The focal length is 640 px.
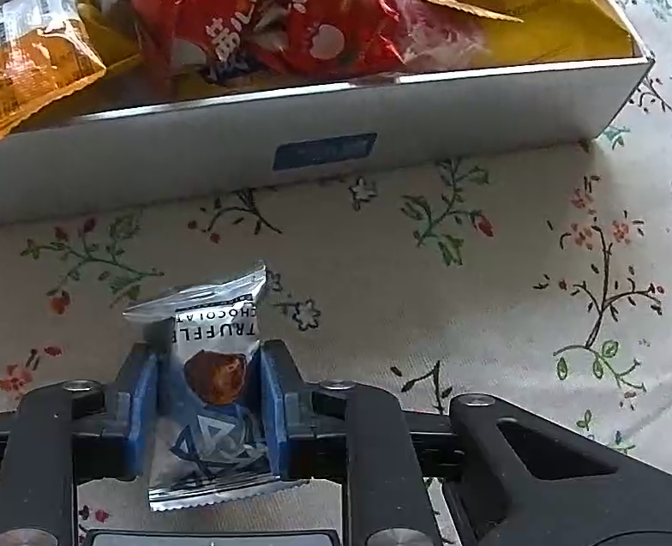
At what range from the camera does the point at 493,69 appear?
18.2 cm

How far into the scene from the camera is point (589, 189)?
0.23m

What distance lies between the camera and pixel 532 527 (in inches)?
2.61

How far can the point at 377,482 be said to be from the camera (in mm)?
79

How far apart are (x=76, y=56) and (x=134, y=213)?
0.206 feet

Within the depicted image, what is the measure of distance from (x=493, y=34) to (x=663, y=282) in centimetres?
11.0

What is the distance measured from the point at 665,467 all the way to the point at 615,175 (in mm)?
114

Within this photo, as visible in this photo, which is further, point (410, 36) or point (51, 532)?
point (410, 36)

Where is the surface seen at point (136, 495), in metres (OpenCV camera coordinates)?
(-0.050, 0.060, 0.157)

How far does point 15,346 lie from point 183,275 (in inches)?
2.13

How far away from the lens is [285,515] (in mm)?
163

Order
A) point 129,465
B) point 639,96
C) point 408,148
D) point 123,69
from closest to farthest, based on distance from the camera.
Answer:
point 129,465, point 123,69, point 408,148, point 639,96

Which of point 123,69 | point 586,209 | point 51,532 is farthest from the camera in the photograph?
point 586,209

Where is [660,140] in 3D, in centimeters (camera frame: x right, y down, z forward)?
(14.7, -5.4, 25.5)

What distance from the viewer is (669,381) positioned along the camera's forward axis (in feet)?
0.66

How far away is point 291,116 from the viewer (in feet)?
0.56

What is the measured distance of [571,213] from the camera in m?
0.22

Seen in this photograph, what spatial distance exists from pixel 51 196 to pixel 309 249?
80mm

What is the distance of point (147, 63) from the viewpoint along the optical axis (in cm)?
15.3

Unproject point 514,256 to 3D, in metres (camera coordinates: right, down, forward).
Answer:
(0.060, -0.004, 0.211)

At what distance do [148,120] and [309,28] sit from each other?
0.173ft

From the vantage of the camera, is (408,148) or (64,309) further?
(408,148)

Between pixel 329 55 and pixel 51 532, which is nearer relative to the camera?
pixel 51 532
